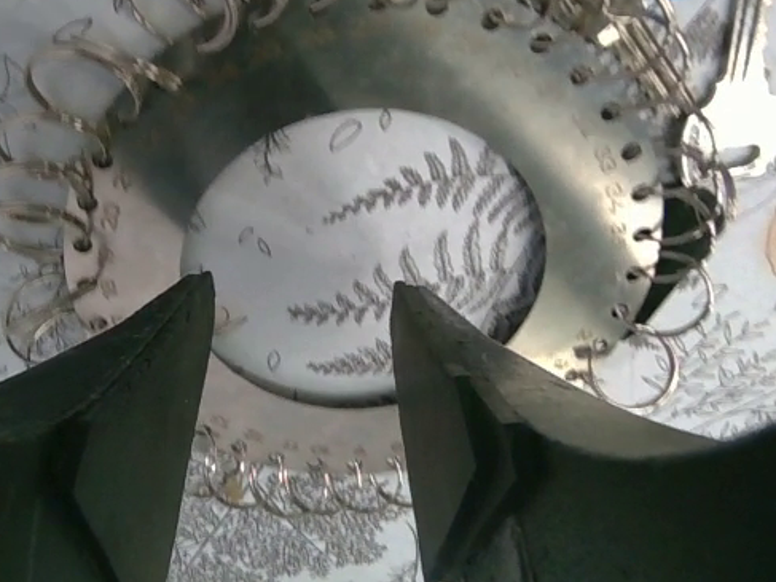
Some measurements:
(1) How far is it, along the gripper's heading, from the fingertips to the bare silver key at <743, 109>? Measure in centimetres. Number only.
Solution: 3
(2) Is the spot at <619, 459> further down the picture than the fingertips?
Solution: yes
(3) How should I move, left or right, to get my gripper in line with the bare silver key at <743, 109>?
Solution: right
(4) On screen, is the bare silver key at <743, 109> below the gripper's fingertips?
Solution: no
